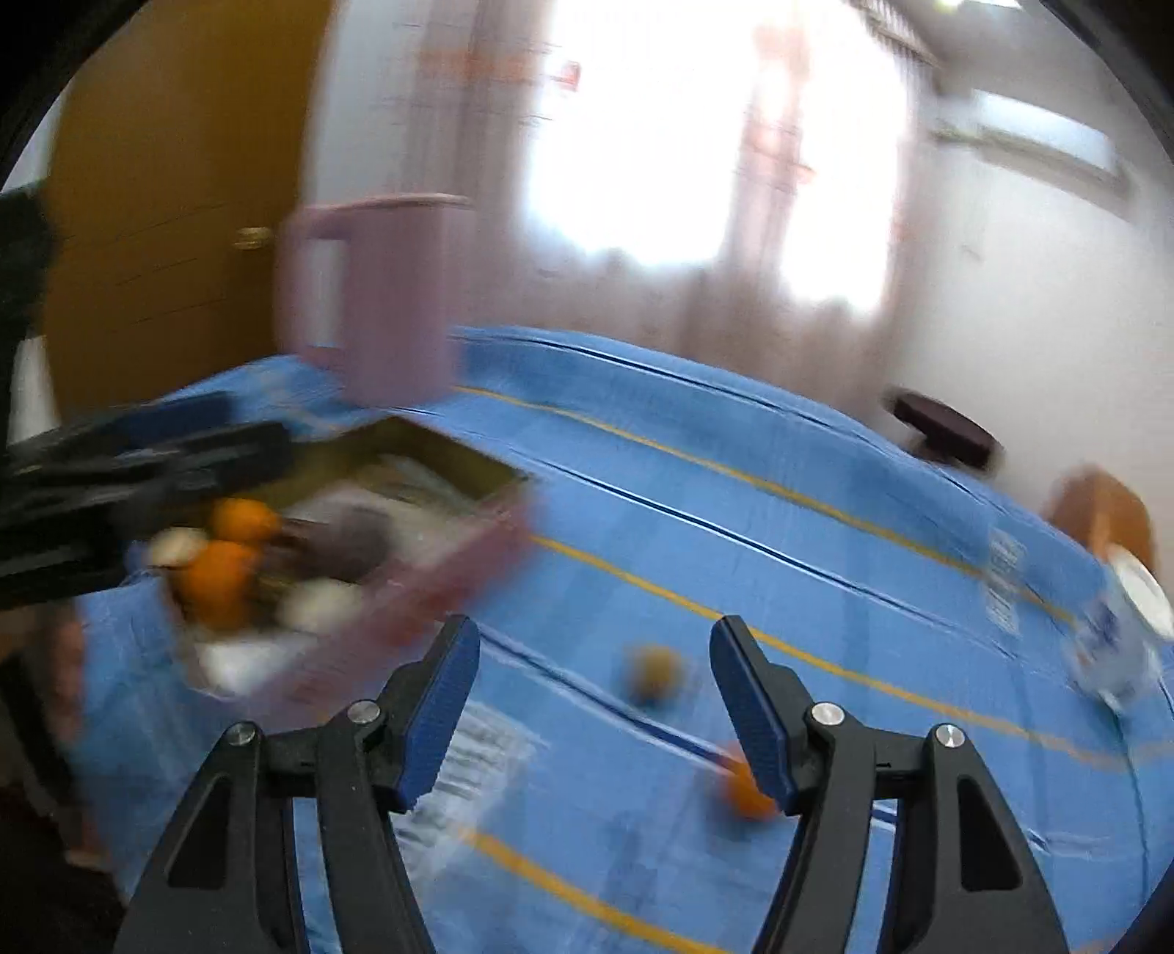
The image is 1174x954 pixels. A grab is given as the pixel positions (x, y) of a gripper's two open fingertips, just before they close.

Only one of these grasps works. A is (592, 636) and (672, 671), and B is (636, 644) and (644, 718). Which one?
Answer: B

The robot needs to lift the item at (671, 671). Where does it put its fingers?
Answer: [[610, 663], [696, 694]]

